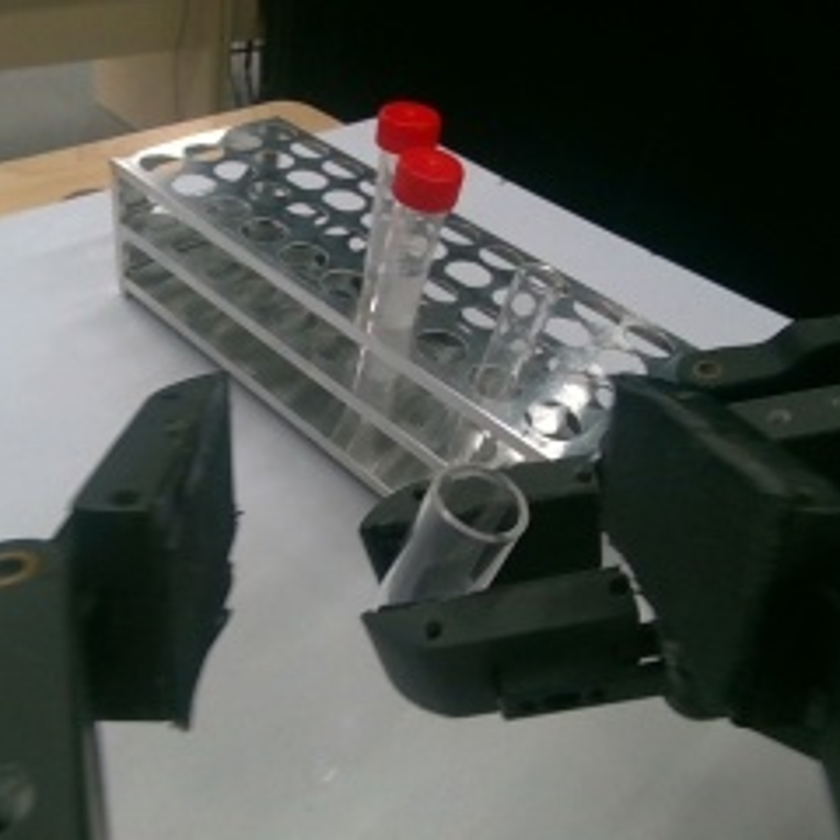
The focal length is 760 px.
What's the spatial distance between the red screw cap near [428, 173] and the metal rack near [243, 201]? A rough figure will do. About 12 cm.
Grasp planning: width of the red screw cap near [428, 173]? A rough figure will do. roughly 2 cm
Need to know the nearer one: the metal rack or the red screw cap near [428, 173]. Should be the red screw cap.
